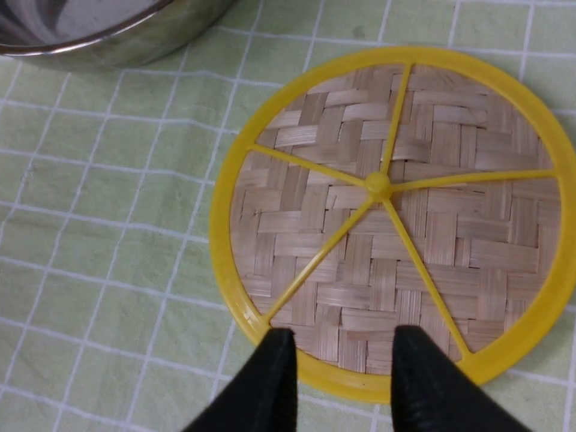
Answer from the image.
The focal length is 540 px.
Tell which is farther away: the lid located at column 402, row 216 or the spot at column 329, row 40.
spot at column 329, row 40
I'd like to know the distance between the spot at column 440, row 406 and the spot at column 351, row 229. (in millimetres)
224
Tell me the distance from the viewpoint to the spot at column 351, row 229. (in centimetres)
30.4
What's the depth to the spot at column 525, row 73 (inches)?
13.4
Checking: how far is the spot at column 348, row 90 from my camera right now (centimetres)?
34.9
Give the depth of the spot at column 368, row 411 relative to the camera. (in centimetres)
29.9
